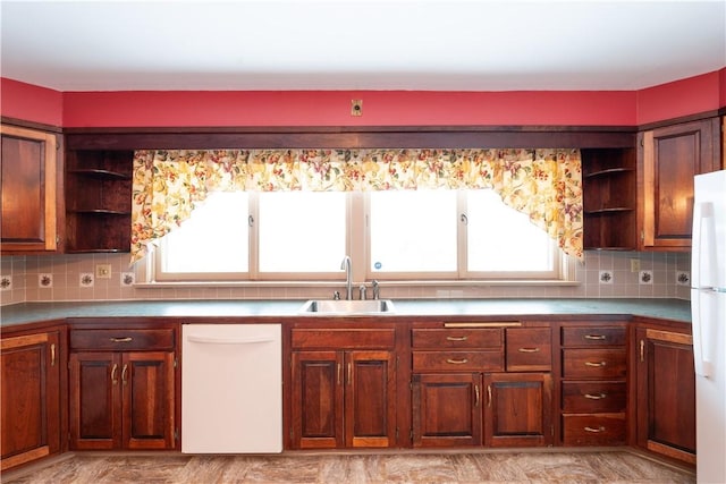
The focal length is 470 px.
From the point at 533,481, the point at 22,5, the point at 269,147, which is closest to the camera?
the point at 22,5

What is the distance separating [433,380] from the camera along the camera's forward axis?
2816mm

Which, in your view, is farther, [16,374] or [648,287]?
[648,287]

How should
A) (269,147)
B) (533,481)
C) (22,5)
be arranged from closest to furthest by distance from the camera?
(22,5) → (533,481) → (269,147)

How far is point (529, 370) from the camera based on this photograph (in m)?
2.83

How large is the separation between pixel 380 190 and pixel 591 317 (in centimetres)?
160

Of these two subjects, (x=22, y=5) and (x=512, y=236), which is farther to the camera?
(x=512, y=236)

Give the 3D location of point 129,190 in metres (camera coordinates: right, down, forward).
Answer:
(-1.67, -0.37, 3.37)

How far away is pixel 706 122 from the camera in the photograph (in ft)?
9.19

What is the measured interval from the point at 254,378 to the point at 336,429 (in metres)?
0.57

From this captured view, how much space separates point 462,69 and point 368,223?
1.27 meters

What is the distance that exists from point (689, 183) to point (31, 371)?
4018 millimetres

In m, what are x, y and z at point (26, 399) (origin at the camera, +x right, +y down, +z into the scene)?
(-1.90, 0.89, 2.65)

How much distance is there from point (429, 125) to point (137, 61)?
179 centimetres

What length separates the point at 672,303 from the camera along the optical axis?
3242 mm

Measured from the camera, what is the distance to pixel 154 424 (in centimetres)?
280

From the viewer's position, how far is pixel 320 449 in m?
2.82

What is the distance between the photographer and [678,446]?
2635 mm

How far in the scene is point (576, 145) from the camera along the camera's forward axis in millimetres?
3113

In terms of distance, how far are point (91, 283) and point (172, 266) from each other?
1.89 ft

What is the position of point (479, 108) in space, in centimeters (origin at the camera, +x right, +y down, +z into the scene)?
(77, -89, 312)

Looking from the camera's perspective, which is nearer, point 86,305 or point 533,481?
point 533,481

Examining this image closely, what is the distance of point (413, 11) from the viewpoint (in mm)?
2150
